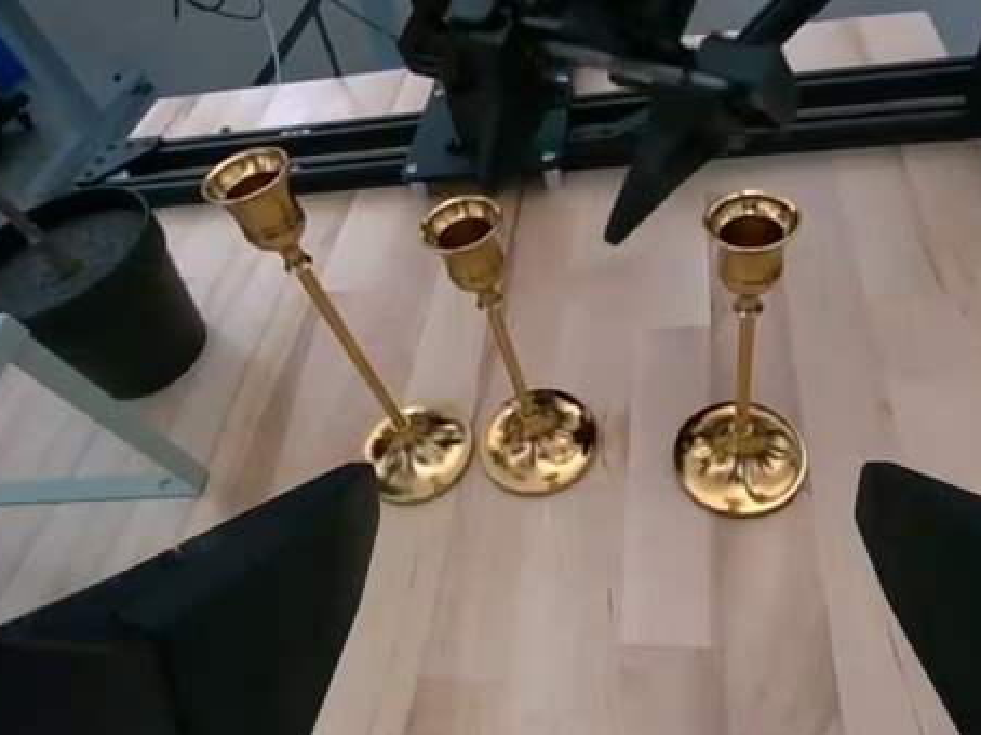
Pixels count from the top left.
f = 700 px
lateral correction for the candle stick holder at pixel (418, 446) - Left by 9 centimeters.
approach-axis distance from the gripper tips to the candle stick holder at pixel (418, 446) - 26 centimeters.
